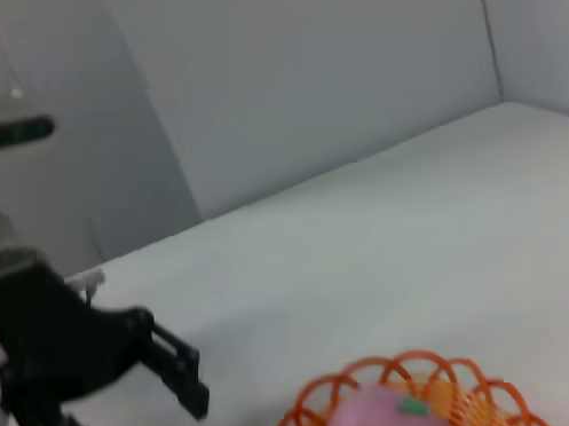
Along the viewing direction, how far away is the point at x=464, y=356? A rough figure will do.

43cm

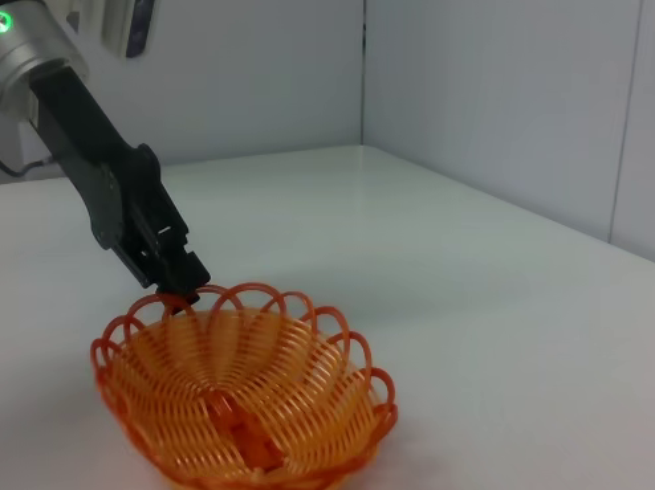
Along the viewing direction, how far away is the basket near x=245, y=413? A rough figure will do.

39cm

